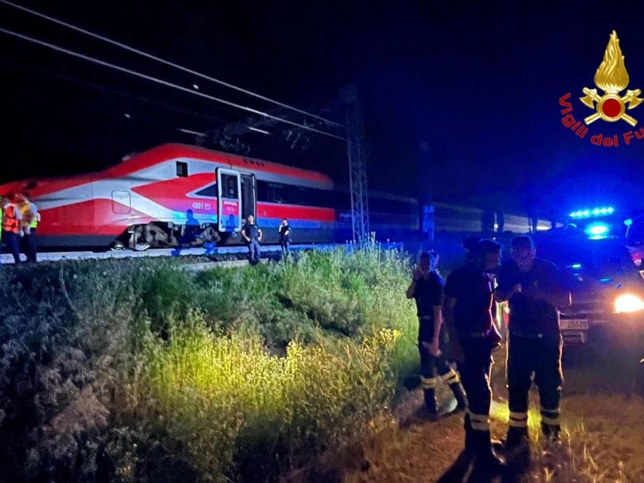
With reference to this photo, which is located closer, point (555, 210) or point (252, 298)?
point (252, 298)

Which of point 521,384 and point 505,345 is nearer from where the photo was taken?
point 521,384

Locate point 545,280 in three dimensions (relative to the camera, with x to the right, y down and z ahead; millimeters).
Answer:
(1859, 320, 4104)

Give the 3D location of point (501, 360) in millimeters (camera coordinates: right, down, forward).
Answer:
(2451, 1631, 6755)

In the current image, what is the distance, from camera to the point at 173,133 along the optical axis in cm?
2760

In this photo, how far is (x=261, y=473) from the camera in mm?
3597

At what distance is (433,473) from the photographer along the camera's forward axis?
12.3ft

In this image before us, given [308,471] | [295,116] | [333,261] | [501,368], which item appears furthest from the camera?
[295,116]

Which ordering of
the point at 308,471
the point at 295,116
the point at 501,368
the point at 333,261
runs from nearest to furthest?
the point at 308,471, the point at 501,368, the point at 333,261, the point at 295,116

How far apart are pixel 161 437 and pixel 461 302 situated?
252 centimetres

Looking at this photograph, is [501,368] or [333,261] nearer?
[501,368]

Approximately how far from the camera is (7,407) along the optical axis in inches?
136

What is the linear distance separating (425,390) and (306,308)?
8.52ft

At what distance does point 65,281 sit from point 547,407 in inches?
196

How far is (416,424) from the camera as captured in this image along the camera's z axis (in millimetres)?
4677

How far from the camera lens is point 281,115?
64.2ft

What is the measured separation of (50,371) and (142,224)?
10580 mm

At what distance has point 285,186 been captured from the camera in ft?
61.8

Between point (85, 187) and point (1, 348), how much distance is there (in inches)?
355

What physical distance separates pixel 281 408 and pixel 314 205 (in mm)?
16576

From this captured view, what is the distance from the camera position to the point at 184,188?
14.6 metres

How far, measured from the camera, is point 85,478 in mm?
3159

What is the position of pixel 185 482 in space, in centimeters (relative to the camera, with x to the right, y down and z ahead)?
(-91, 161, 334)
